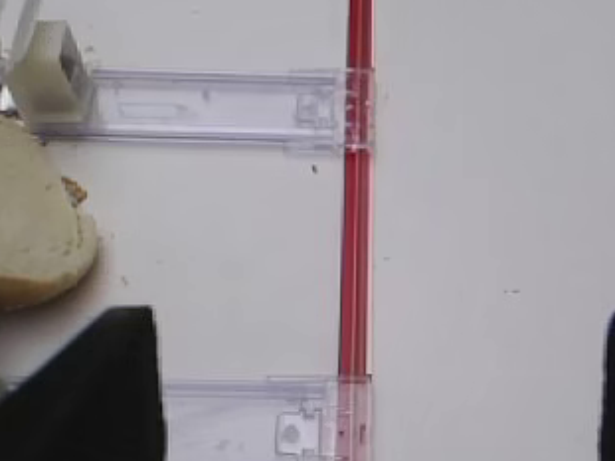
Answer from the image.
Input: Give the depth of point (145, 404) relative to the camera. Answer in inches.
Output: Point (145, 404) sits about 4.6 in away.
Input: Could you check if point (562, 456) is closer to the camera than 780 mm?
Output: yes
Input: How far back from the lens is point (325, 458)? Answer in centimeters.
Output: It's about 33.4 cm away.
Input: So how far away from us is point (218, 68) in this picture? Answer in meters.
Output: About 0.411 m.
